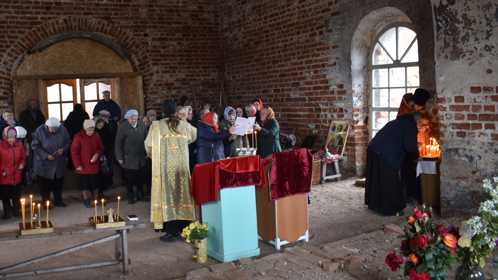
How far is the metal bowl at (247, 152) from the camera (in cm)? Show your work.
Endpoints: (235, 152), (256, 150)
True size ≈ 24.6 cm
Apparent size = √((256 - 235)² + (152 - 150)²) = 21 px
Focal length ≈ 470 px
Distance = focal length × true size / apparent size = 470 × 24.6 / 21 = 550.6 cm
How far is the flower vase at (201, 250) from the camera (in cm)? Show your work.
Endpoints: (200, 239), (200, 263)
True size ≈ 24.8 cm
Apparent size = 263 - 239 = 24 px
Distance = focal length × true size / apparent size = 470 × 24.8 / 24 = 485.7 cm
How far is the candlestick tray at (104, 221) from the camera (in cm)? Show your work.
Endpoints: (89, 222), (124, 220)
True size ≈ 34.4 cm
Apparent size = √((124 - 89)² + (222 - 220)²) = 35 px
Distance = focal length × true size / apparent size = 470 × 34.4 / 35 = 461.9 cm
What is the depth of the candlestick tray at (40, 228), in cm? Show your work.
Endpoints: (20, 229), (52, 226)
True size ≈ 30.6 cm
Apparent size = √((52 - 20)² + (229 - 226)²) = 32 px
Distance = focal length × true size / apparent size = 470 × 30.6 / 32 = 449.4 cm
